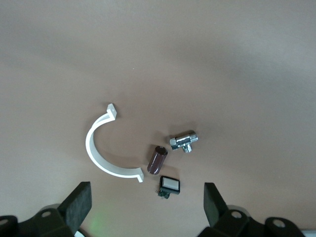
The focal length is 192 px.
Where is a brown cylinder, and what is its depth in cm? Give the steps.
Pixel: (157, 159)
Edge pixels: (151, 174), (163, 147)
Apparent size = √((163 − 151)² + (174 − 147)²) = 30 px
Actual size ≈ 6.7 cm
Depth = focal length × actual size / apparent size = 192 × 6.7 / 30 = 42.9 cm
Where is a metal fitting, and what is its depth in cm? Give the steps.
Pixel: (183, 141)
Edge pixels: (171, 148), (197, 138)
Apparent size = √((197 − 171)² + (148 − 138)²) = 28 px
Actual size ≈ 5.7 cm
Depth = focal length × actual size / apparent size = 192 × 5.7 / 28 = 39.1 cm
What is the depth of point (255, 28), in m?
0.305
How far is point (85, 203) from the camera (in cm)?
14.1
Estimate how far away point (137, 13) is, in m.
0.300
